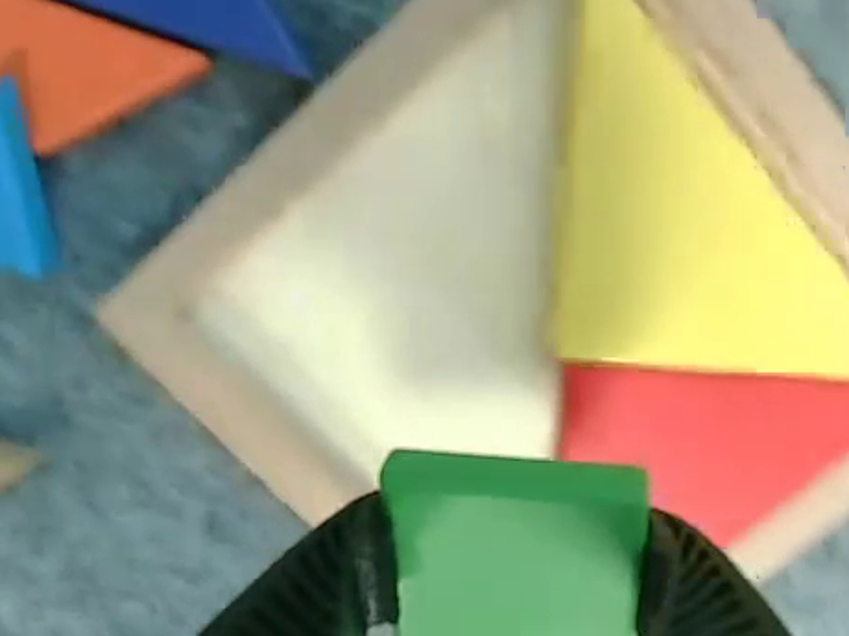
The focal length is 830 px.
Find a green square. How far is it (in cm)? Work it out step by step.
Pixel: (517, 552)
Edge pixels: (400, 560), (639, 578)
Apparent size = sqrt((639 - 400)^2 + (578 - 560)^2) = 240 px
Physical size ≈ 3.3 cm
Distance from the camera = focal length * physical size / apparent size = 830 * 3.3 / 240 = 11.4 cm
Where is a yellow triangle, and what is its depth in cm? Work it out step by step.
Pixel: (689, 270)
Edge pixels: (554, 323), (760, 164)
Apparent size = sqrt((760 - 554)^2 + (323 - 164)^2) = 260 px
Physical size ≈ 4.4 cm
Distance from the camera = focal length * physical size / apparent size = 830 * 4.4 / 260 = 14.0 cm
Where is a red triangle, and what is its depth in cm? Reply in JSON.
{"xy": [726, 445], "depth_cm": 15.5}
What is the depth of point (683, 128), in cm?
14.1
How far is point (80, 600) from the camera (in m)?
0.170
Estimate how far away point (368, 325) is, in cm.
15.6
